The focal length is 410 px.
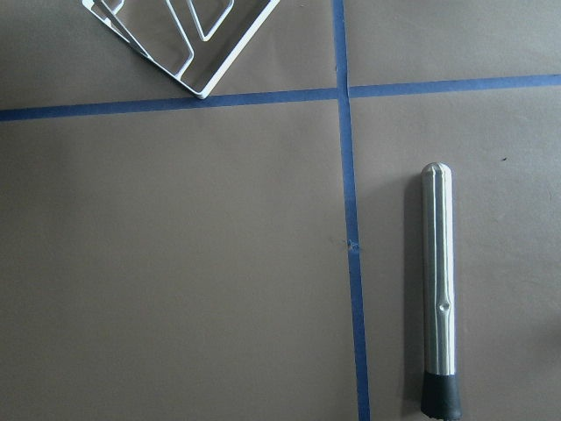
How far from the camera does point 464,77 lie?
0.357 meters

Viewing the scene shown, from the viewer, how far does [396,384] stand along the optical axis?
35.3cm

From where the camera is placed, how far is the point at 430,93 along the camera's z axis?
35.7 centimetres

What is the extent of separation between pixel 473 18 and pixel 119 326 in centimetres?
41.1

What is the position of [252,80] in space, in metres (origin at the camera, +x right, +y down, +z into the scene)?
(-0.025, -0.116, 0.358)

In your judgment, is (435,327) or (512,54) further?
(512,54)

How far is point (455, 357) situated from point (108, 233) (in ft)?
1.028

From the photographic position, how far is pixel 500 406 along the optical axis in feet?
1.156

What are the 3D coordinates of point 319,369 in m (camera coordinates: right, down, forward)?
(0.033, 0.136, 0.353)

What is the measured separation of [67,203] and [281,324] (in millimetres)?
214

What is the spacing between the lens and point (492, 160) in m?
0.356

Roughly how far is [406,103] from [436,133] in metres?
0.037

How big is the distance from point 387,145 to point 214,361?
0.241 m

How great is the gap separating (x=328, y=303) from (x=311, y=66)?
0.680ft

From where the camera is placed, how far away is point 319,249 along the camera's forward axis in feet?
1.165

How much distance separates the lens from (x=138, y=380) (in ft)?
1.159

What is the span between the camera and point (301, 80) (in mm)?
357

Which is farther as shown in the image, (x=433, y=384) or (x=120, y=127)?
(x=120, y=127)

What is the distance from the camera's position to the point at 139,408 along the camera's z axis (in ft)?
1.157

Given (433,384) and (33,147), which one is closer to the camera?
(433,384)

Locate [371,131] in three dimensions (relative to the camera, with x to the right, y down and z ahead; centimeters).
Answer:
(7.9, -7.2, 35.7)
